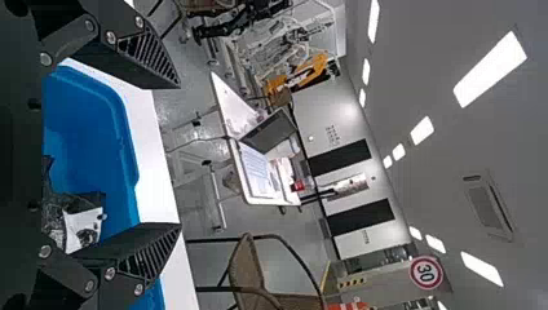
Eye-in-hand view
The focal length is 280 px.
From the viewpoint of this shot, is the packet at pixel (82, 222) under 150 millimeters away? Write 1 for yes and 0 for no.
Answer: 0
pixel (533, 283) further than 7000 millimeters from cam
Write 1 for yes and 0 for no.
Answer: 0
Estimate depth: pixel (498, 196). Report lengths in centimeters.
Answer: Its depth is about 325.4 centimeters.
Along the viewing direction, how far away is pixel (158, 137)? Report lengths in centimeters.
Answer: I'd estimate 54.3 centimeters.
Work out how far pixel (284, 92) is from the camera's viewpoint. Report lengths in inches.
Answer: The depth is 190.0 inches.
